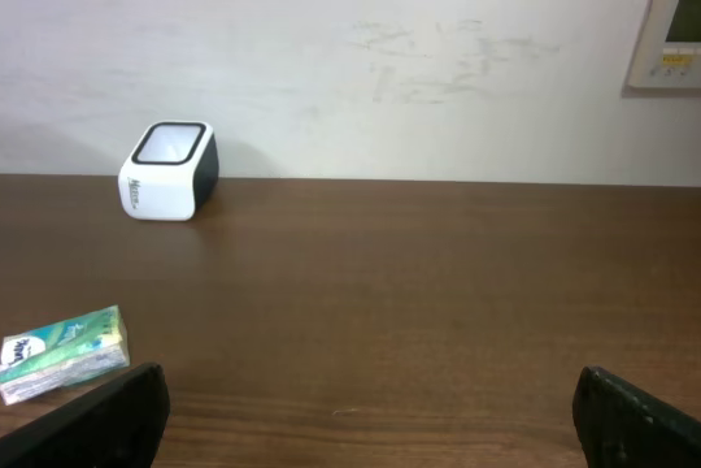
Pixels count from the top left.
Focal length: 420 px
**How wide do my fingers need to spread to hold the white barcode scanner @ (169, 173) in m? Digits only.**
0.115

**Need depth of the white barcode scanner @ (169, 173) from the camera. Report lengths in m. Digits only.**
0.487

